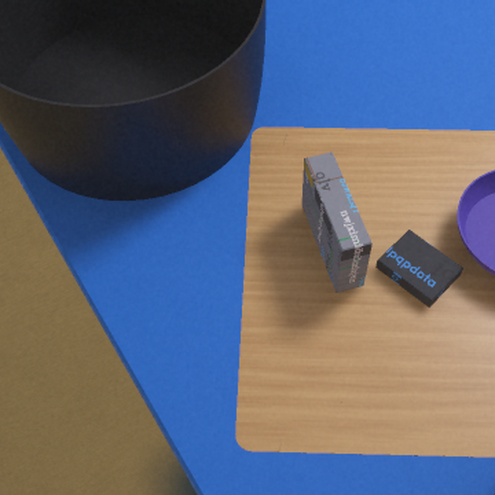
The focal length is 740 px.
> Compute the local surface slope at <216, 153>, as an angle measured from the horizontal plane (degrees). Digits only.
83
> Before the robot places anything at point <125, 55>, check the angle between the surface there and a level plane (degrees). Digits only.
0
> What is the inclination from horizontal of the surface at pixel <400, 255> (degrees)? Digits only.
0
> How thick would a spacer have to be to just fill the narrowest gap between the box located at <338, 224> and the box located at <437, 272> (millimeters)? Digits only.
14
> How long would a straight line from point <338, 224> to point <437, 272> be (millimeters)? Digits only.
90
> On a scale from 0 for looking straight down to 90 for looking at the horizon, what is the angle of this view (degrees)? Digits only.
33
